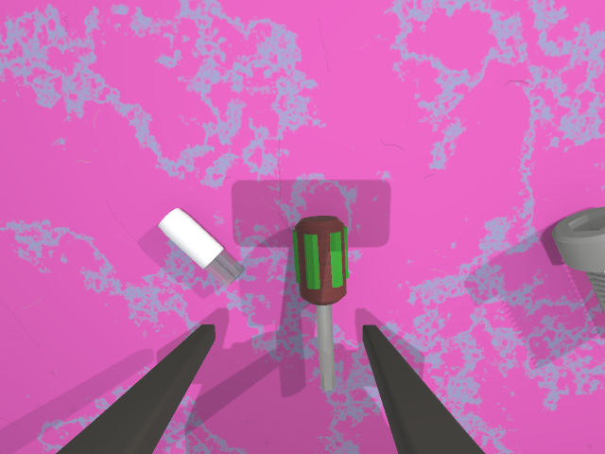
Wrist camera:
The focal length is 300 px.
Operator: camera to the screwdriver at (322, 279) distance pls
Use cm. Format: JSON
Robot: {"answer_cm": 13.7}
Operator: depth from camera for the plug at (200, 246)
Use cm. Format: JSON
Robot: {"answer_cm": 14.8}
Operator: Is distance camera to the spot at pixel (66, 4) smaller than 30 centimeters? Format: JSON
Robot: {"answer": true}
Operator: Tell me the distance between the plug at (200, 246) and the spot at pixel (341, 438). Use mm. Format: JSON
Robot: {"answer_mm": 145}
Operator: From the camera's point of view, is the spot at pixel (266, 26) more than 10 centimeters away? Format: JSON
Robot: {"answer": true}
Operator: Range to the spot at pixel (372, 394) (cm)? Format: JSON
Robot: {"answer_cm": 17.6}
